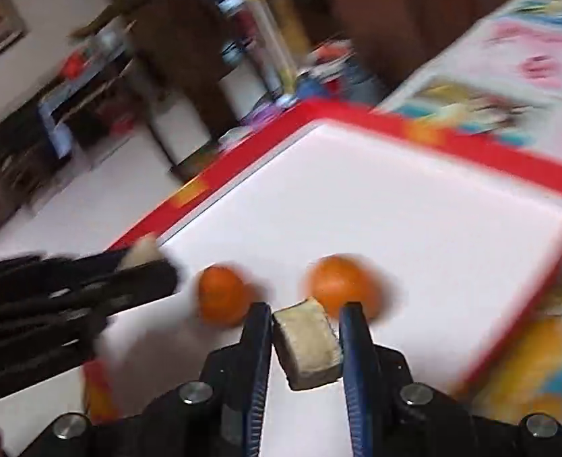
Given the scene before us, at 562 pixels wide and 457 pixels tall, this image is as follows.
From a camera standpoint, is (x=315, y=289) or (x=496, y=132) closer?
(x=315, y=289)

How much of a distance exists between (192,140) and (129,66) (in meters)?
1.42

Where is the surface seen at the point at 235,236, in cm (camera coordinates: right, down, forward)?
(-3.3, 0.6, 29.6)

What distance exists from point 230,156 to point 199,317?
0.486 ft

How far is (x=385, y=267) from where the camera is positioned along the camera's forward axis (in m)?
0.21

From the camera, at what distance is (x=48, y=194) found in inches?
138.51

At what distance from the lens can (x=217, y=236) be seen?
304 mm

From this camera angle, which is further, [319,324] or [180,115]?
[180,115]

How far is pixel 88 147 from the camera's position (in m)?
3.62

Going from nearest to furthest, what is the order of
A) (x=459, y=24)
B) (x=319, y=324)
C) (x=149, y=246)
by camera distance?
(x=319, y=324) → (x=149, y=246) → (x=459, y=24)

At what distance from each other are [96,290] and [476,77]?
35.0 centimetres

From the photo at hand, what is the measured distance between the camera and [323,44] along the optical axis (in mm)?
1984

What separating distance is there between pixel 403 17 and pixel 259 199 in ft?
4.43

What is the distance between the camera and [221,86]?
1.13m

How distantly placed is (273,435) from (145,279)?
9.2 cm

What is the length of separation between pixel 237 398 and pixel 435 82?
13.70 inches

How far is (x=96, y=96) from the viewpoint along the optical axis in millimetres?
3457

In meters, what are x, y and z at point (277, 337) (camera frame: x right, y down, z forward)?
(-0.001, 0.032, 0.121)

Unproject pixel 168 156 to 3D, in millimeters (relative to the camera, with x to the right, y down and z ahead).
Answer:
(-321, -203, 1136)

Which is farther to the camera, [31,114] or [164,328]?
[31,114]

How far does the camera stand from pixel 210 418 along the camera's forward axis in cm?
7.7

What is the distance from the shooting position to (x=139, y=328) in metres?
0.27

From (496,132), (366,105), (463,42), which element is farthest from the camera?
(366,105)
